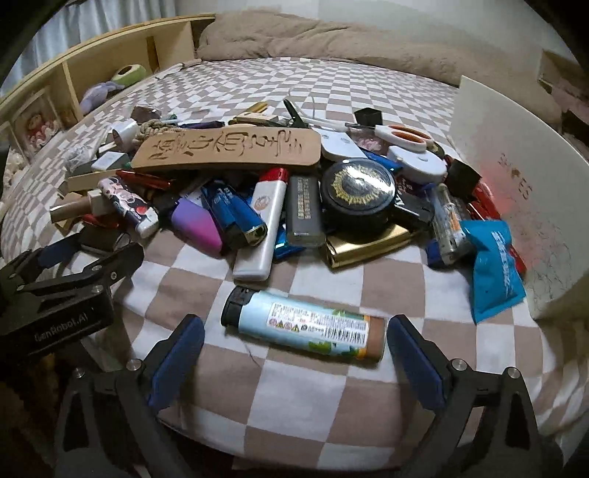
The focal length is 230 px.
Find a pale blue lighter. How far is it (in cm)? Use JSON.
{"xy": [306, 327], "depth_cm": 10.0}
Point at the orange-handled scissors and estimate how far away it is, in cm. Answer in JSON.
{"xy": [401, 136], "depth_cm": 19.2}
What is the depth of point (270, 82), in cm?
42.1
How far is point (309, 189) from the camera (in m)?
0.145
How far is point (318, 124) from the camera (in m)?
0.201
